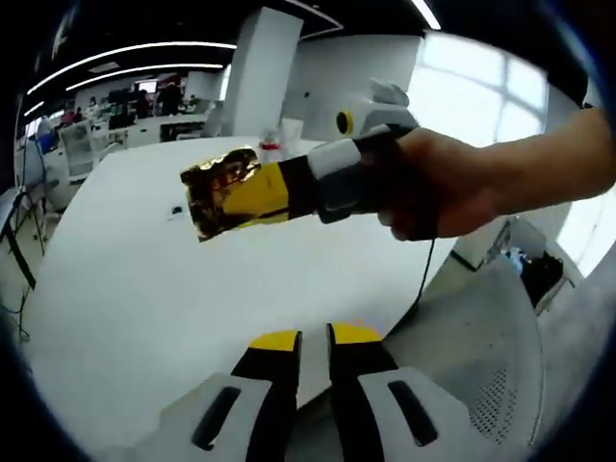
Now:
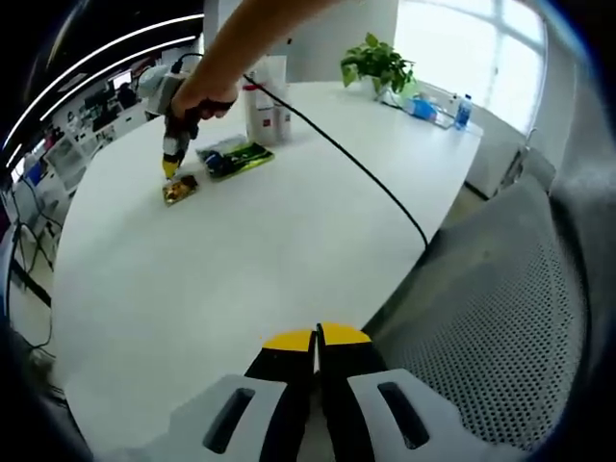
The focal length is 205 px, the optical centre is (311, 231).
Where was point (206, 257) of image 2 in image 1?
[203, 300]
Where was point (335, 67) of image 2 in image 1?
hidden
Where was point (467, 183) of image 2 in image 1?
[454, 253]
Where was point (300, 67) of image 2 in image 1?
[311, 122]
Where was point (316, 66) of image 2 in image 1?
[326, 124]
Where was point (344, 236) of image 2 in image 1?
[328, 304]
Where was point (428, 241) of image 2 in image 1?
[404, 314]
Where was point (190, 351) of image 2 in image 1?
[178, 379]
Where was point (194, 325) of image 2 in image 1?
[186, 358]
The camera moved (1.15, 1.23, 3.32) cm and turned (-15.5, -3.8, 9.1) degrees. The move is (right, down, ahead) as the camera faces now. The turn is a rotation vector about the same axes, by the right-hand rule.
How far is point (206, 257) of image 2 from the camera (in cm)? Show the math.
Match in image 1: (203, 300)
Lens distortion: too large to triangulate
Depth by eye ≈ 20.4 cm
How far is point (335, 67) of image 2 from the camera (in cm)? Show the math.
Match in image 1: hidden, so can't triangulate
Depth by eye ≈ 207.5 cm
